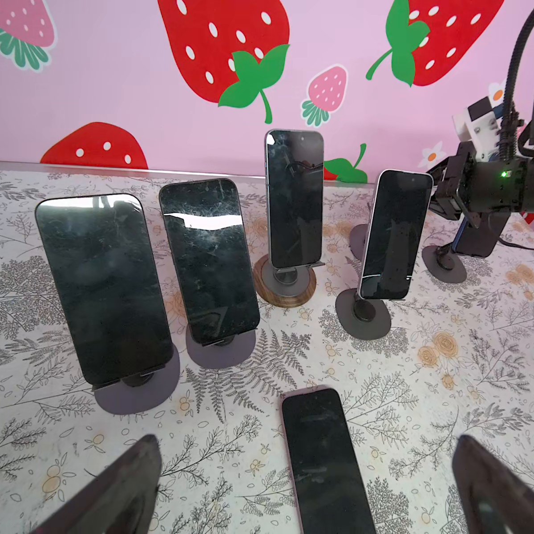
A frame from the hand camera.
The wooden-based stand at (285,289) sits 33 centimetres from the gripper's fingertips.
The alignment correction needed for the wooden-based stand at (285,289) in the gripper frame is 3 centimetres left and 11 centimetres down.
